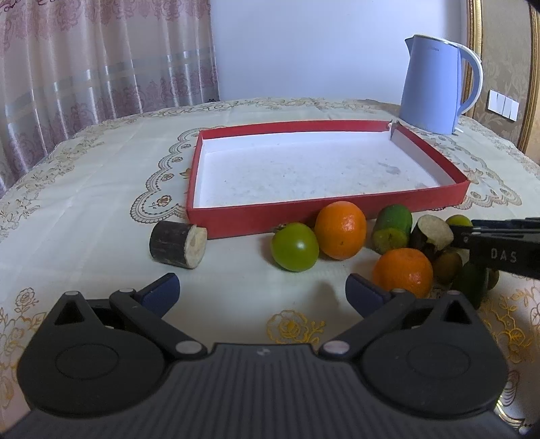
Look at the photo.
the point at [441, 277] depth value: 152 millimeters.
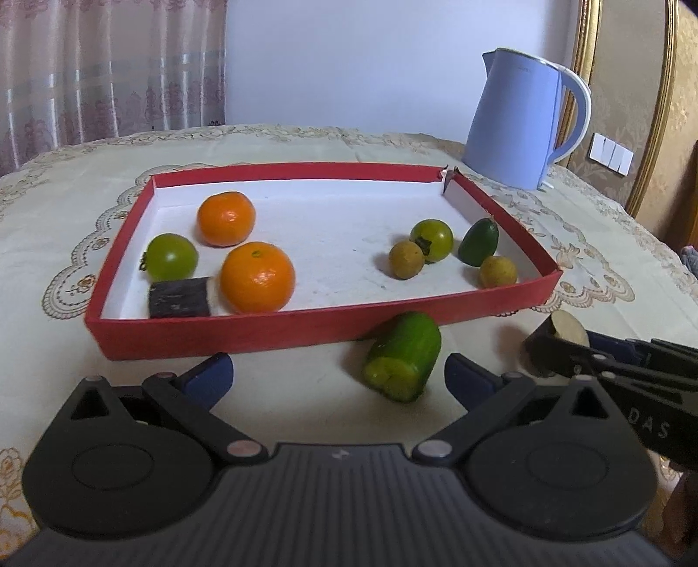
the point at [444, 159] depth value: 505 millimeters.
